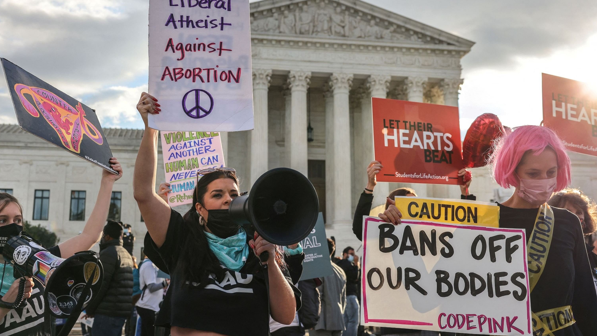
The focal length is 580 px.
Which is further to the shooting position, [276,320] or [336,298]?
[336,298]

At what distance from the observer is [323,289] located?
8.53 m

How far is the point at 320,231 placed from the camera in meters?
8.12

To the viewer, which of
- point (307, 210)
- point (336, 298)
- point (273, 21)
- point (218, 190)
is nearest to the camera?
point (307, 210)

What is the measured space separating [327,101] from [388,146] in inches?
1255

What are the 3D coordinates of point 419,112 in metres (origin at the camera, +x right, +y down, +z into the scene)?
(1.09, -0.50, 5.21)

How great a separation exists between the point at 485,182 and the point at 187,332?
124 ft

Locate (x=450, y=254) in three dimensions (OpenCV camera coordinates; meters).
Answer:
(0.91, 0.52, 3.46)

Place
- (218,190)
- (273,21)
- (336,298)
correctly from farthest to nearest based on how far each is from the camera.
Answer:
1. (273,21)
2. (336,298)
3. (218,190)

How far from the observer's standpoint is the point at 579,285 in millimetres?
3199

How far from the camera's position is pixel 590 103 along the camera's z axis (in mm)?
5998

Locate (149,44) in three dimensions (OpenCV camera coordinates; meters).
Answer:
(-1.00, -0.82, 3.84)

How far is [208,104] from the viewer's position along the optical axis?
12.9 ft

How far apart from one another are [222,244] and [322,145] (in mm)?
35724

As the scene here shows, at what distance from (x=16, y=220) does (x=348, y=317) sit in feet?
31.7

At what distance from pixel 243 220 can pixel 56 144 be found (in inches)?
68.8

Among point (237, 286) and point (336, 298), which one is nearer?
point (237, 286)

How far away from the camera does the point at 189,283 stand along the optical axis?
2952 mm

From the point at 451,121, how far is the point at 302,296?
10.7 feet

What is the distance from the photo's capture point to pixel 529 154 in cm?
330

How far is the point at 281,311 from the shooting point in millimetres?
3062

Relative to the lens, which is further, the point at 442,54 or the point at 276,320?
the point at 442,54

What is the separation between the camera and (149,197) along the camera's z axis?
292cm
